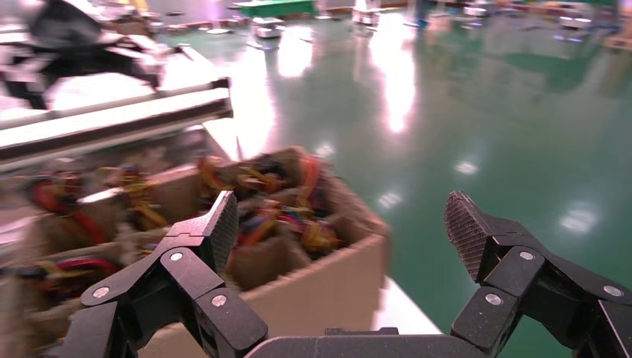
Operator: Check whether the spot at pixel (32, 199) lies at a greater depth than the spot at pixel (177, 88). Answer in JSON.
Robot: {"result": false}
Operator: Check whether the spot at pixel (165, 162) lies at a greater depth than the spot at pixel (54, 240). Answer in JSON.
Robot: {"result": true}
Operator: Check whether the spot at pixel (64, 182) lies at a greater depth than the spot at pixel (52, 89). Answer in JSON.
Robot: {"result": true}
